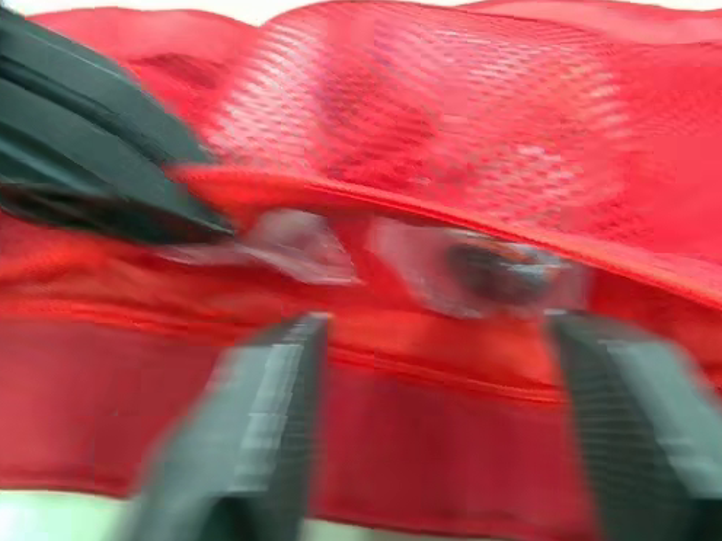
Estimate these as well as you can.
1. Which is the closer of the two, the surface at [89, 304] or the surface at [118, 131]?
The surface at [118, 131]
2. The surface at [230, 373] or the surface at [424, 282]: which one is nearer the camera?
The surface at [230, 373]
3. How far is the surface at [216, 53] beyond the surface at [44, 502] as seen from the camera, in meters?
Approximately 0.050 meters
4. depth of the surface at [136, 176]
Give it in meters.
Approximately 0.112 meters
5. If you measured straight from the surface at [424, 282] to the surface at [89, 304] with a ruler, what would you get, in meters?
Approximately 0.085 meters
